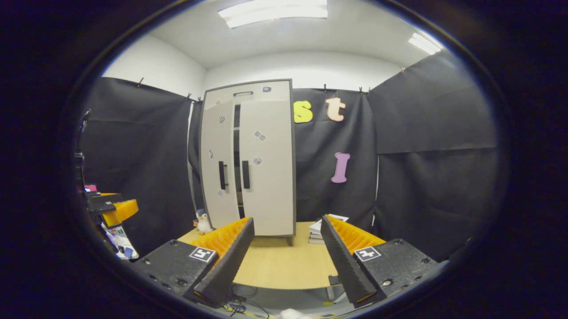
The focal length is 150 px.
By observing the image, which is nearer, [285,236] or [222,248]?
[222,248]

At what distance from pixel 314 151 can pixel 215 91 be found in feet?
3.204

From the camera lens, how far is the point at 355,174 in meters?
1.225

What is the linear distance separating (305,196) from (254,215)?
70.2 cm

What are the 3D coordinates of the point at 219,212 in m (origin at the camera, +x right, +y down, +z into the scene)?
(-0.352, 0.307, 0.671)

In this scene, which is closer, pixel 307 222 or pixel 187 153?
pixel 307 222

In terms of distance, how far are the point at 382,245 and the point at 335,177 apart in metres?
1.258

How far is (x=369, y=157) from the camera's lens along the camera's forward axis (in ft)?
3.929

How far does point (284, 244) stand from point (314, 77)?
186.9 cm

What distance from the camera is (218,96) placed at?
699 mm

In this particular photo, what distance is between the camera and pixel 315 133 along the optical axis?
1.278m

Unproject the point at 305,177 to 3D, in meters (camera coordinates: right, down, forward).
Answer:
(0.188, 0.152, 1.269)

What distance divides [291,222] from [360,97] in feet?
4.990

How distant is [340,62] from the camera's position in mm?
1332

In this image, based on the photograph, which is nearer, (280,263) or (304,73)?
(280,263)

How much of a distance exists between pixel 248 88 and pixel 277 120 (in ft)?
1.028

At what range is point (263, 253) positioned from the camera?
642mm

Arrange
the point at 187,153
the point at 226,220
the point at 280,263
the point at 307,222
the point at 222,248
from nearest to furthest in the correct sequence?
1. the point at 222,248
2. the point at 280,263
3. the point at 226,220
4. the point at 307,222
5. the point at 187,153

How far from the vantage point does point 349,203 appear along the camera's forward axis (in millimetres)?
1228

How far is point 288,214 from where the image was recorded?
2.273 ft

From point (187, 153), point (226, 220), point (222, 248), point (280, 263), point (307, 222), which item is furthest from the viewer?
point (187, 153)

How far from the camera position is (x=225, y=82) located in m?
1.510

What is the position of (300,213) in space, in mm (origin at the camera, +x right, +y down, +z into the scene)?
(149, 546, 1253)
